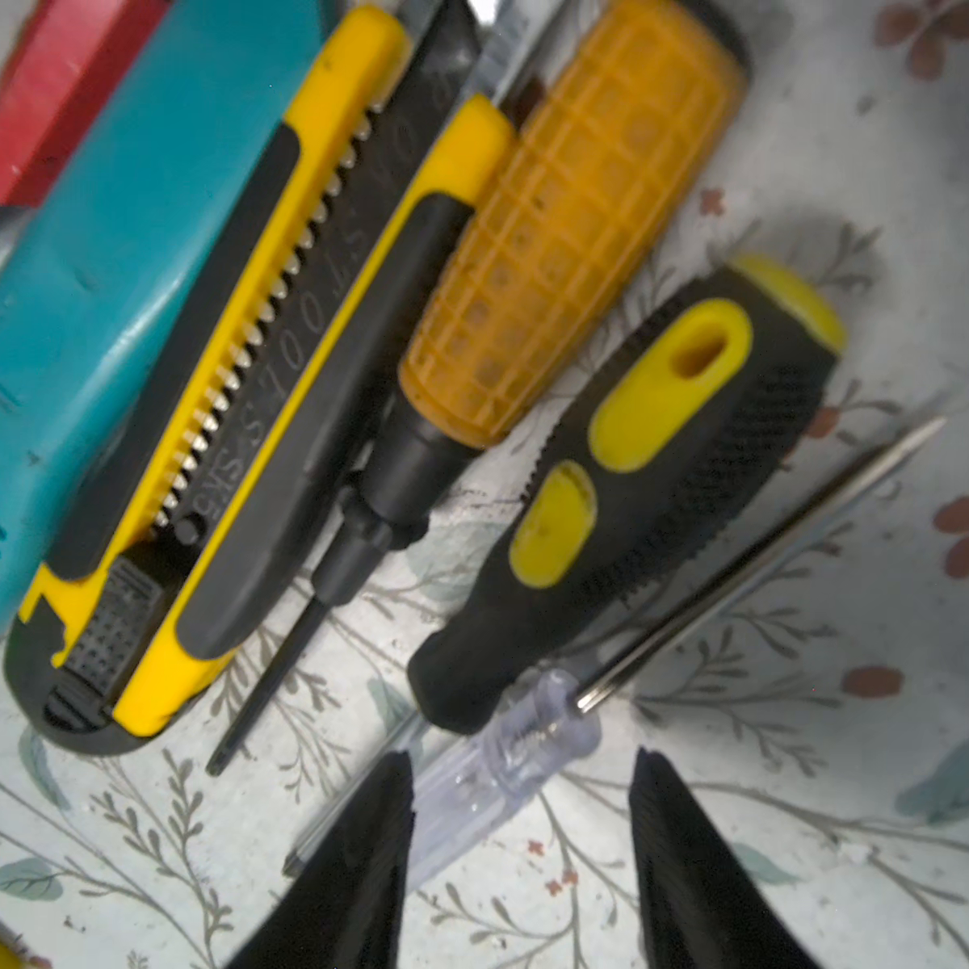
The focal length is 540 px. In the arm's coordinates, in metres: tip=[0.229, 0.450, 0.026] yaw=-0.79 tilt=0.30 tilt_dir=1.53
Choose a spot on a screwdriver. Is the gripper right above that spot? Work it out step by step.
Screwdriver: pixel (629, 123)
Going straight down, the gripper lands at: (528, 742)
Error right in the picture ~ 0.014 m
Error up in the picture ~ 0.093 m
Picture right, in the arm's axes = (cos(yaw), sin(yaw)) = (cos(-0.79), sin(-0.79)) = (0.704, -0.710)
Picture up, in the arm's axes = (-sin(yaw), cos(yaw)) = (0.710, 0.704)
Move = error right * picture right + error up * picture up = 0.014 * (0.704, -0.710) + 0.093 * (0.710, 0.704) = (0.076, 0.056) m
Target = tip + move = (0.229, 0.450) + (0.076, 0.056) = (0.305, 0.506) m
Length of the move = sqrt(0.076**2 + 0.056**2) = 0.094 m
Lined up (within 0.02 m)? 0.094 >= 0.02, so no
